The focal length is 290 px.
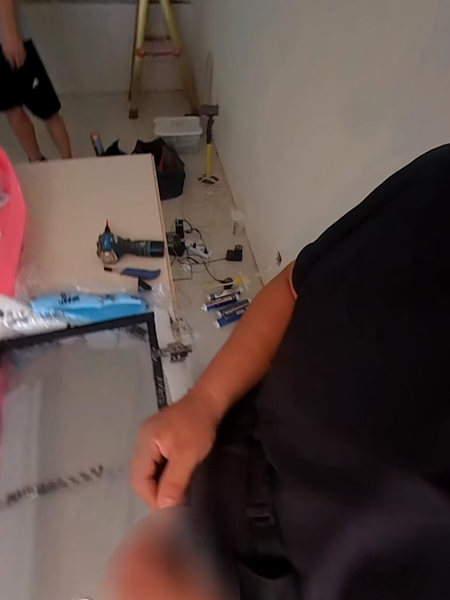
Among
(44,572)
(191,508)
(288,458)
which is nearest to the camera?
(288,458)

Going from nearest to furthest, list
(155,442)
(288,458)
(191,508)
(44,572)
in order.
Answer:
(288,458), (155,442), (191,508), (44,572)

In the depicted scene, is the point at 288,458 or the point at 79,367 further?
the point at 79,367

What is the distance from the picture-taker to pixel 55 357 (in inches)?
28.80

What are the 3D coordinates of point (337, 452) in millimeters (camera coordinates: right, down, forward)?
(80, 109, 206)

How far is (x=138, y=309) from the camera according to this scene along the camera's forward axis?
76.5cm

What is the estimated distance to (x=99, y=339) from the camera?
755 millimetres

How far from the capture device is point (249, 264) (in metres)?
1.955

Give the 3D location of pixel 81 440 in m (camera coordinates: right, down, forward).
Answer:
(-0.331, 0.324, 0.667)

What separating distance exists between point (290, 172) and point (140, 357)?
41.57 inches

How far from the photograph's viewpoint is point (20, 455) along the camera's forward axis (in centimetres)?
62.2

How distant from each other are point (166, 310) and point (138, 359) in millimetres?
148

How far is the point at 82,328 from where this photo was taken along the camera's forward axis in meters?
0.752

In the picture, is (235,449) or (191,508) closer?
(235,449)

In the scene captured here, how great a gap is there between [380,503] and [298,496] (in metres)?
0.065

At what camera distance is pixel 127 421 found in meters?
0.697

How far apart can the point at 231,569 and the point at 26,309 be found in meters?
0.718

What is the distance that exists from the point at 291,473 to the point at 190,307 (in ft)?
4.944

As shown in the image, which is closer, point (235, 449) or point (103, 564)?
point (235, 449)

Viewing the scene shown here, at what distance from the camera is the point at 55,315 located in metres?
0.735

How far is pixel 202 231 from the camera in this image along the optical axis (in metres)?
2.179

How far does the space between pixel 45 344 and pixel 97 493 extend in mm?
371

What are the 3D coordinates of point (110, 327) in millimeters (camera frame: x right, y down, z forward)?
(-301, 71, 758)
